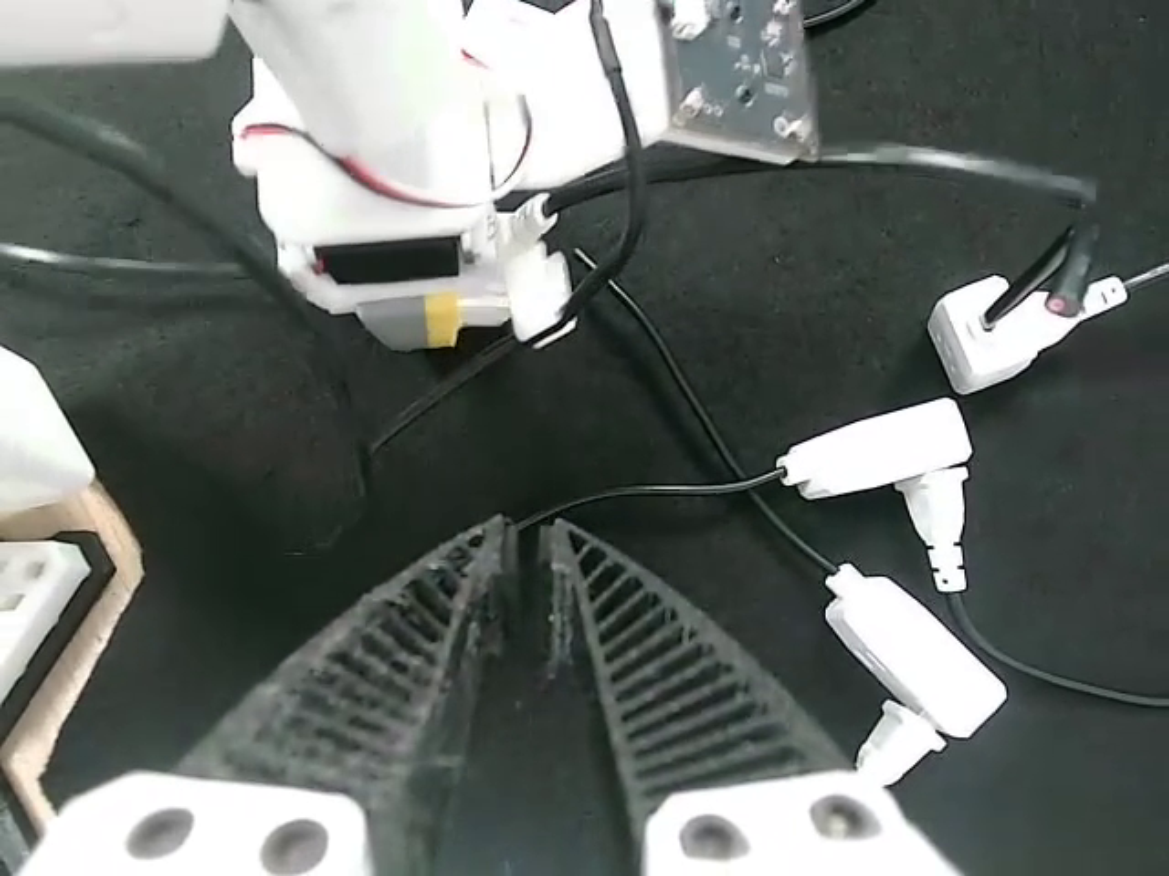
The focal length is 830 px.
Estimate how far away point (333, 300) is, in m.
0.20
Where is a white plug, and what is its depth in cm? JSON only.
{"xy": [947, 694], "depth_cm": 24.3}
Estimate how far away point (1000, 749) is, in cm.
26.8
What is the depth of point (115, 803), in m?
0.07
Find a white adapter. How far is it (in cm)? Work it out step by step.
Location: (899, 446)
Edge pixels: (782, 477), (965, 428)
Apparent size = √((965 − 782)² + (477 − 428)²) = 189 px
Actual size ≈ 5.8 cm
Depth = focal length × actual size / apparent size = 830 × 5.8 / 189 = 25.5 cm
